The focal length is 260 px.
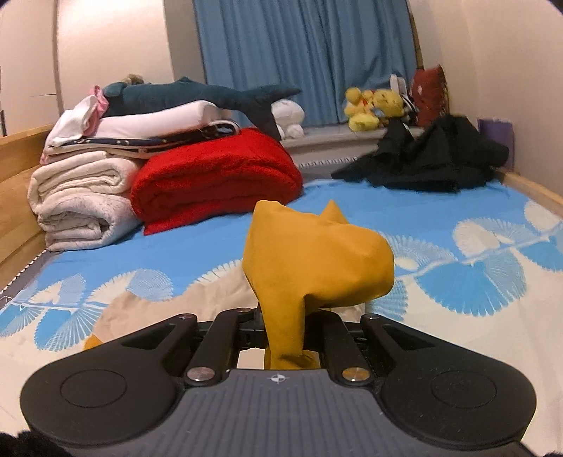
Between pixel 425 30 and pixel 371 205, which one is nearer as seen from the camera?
pixel 371 205

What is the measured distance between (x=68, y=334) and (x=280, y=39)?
7.124 ft

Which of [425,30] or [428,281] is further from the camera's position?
[425,30]

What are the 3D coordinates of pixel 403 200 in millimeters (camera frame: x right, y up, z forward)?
(389, 112, 776)

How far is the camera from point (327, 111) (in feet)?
6.146

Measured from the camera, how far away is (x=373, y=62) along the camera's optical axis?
1.691 m

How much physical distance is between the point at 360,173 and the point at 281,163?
37.5 centimetres

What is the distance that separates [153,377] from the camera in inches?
2.03

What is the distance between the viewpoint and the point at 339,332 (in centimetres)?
8.1

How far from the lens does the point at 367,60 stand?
5.554 ft

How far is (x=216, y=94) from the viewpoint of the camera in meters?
0.912

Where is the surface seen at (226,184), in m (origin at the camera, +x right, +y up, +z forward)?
(-0.177, 0.166, 0.824)

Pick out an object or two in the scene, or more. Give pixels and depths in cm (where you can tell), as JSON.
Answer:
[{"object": "folded red blanket", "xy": [218, 179], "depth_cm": 80.7}, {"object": "wooden bed rail", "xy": [535, 190]}, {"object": "shark plush", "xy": [197, 97], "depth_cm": 89.9}]

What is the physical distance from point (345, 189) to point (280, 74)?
1.378 metres

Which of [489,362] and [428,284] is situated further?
[428,284]

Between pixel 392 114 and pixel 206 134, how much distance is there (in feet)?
3.457

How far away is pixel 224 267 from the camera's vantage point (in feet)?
1.968

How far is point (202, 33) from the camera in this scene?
157.5cm
